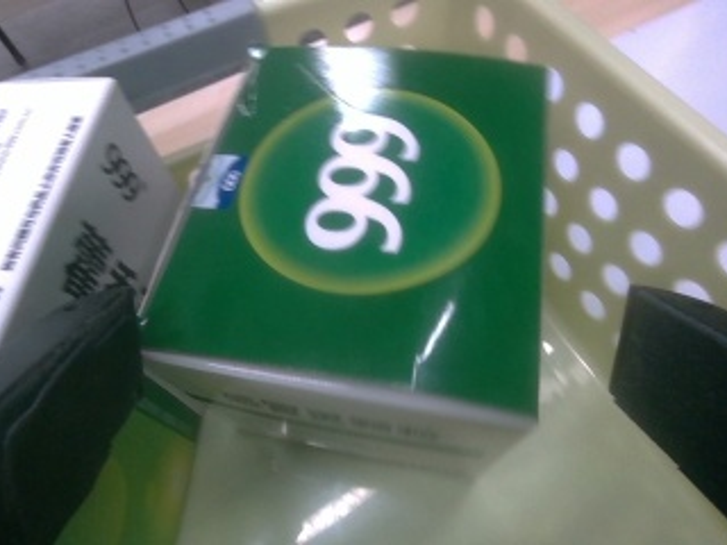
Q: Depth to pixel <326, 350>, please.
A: Approx. 8.7 centimetres
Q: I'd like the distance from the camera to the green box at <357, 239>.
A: Approx. 9.6 centimetres
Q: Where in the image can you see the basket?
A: <644, 205>
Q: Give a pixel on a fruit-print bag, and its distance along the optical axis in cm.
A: Fruit-print bag not visible
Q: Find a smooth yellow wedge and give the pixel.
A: Not in frame
